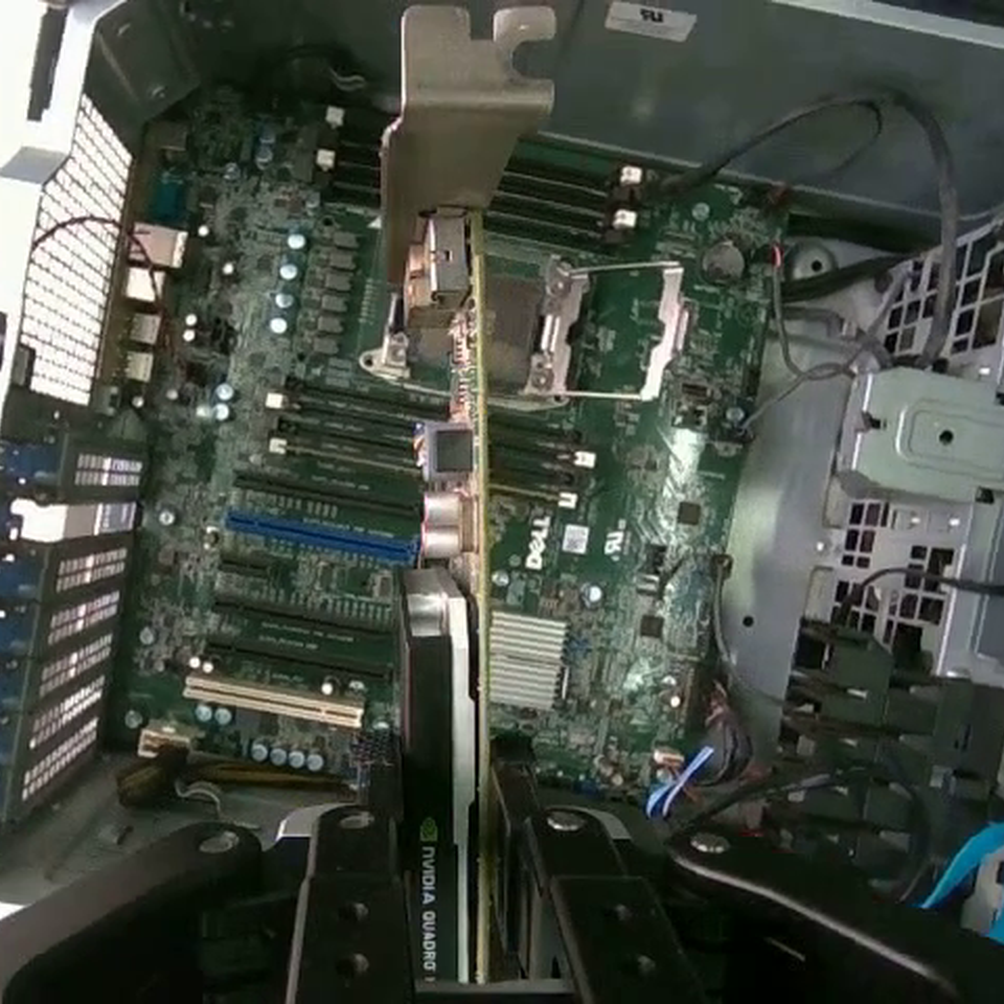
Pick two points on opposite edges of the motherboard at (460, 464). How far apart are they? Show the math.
Actual size ≈ 29.7 cm
Edge pixels: (134, 415), (731, 505)
Size in the image = √((731 - 134)² + (505 - 415)²) = 604 px
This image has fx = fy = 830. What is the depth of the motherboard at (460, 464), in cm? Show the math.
Depth = focal length · actual size / size in the image = 830 · 29.7 / 604 = 40.8 cm
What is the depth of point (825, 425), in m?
0.420
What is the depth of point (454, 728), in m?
0.137
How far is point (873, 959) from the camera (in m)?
0.080
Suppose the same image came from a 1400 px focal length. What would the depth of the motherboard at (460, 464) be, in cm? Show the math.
Depth = focal length · actual size / size in the image = 1400 · 29.7 / 604 = 68.8 cm
